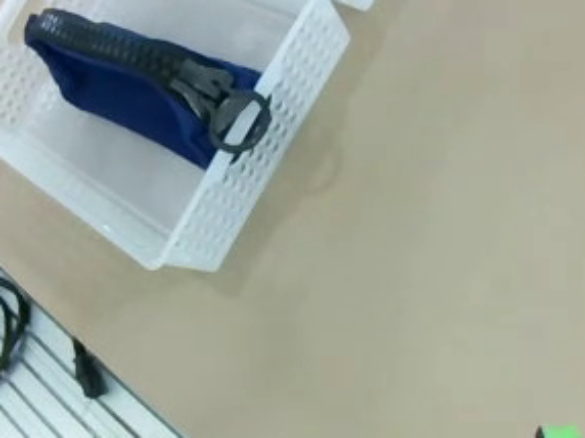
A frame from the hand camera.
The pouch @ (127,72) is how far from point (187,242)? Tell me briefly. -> Measured in 3D, the distance from point (187,242) to the pouch @ (127,72) is 12.0cm.
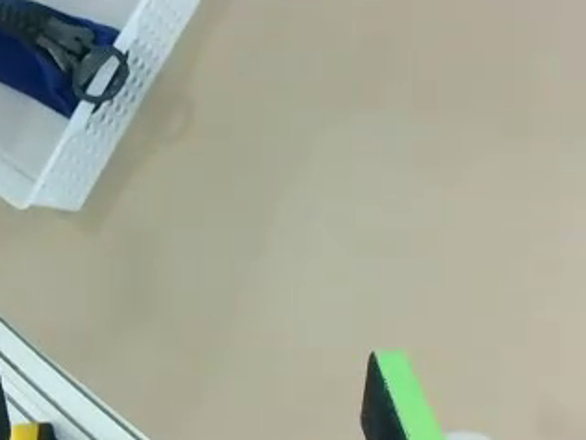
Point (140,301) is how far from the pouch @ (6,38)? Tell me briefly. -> Measured in 3D, the distance from the pouch @ (6,38) to point (140,301) is 21.5cm.
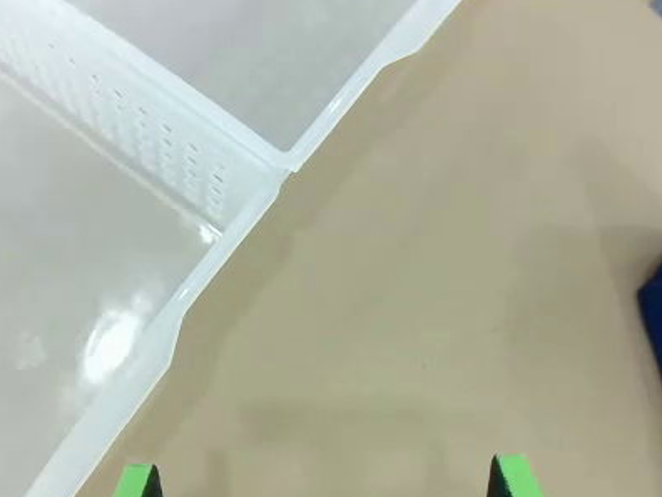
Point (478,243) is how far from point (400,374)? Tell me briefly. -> Measured in 3D, the distance from point (400,374) to point (478,243) is 7.4cm.
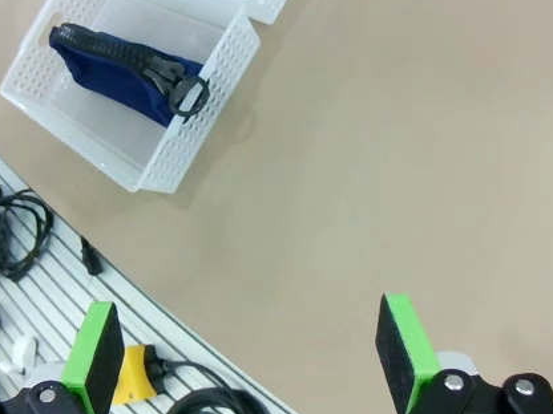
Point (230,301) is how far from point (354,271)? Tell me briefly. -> Measured in 3D, the distance from point (354,271) to point (230,301) is 12.4cm.
